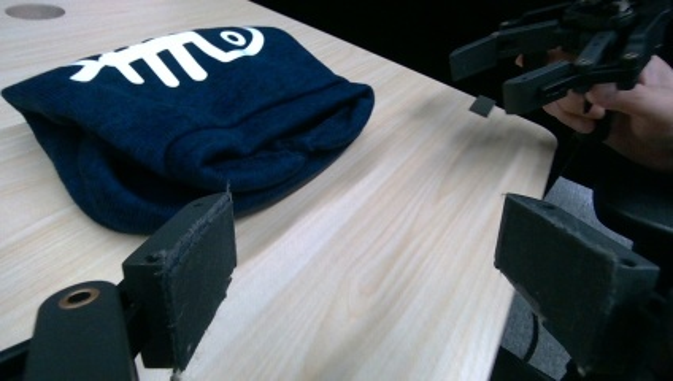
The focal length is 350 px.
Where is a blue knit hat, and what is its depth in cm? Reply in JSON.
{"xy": [207, 111], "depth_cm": 21.7}
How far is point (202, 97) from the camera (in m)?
0.23
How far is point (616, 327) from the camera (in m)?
0.07
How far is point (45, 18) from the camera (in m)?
0.35
